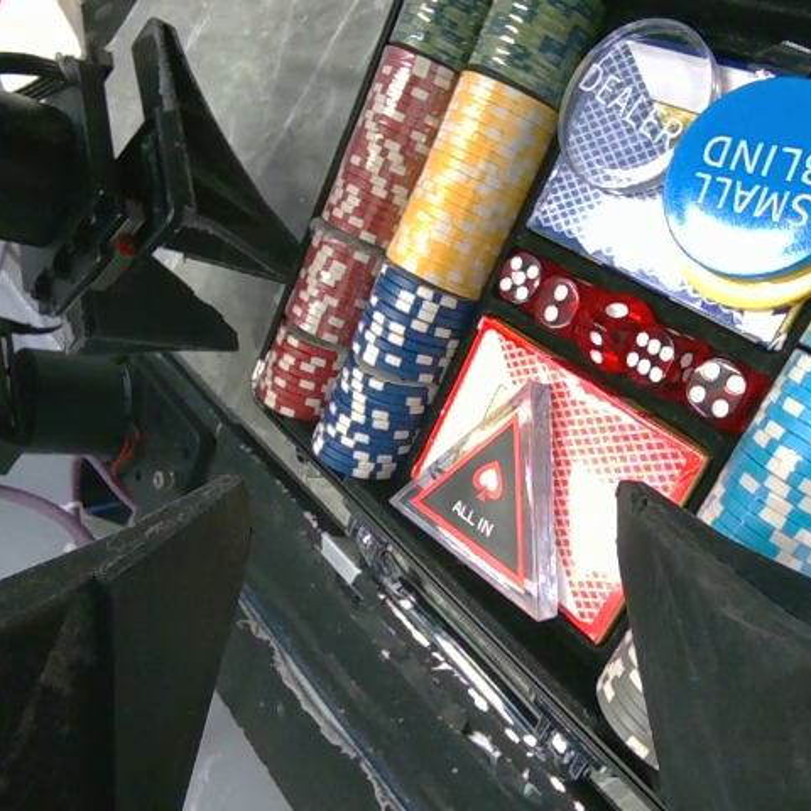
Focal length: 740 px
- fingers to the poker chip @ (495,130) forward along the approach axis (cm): 13.5
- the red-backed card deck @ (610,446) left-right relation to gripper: right
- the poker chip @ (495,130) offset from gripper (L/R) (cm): 1.7 right
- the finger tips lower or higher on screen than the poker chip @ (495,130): lower
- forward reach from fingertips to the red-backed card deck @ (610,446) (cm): 4.7
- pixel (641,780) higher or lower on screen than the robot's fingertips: lower
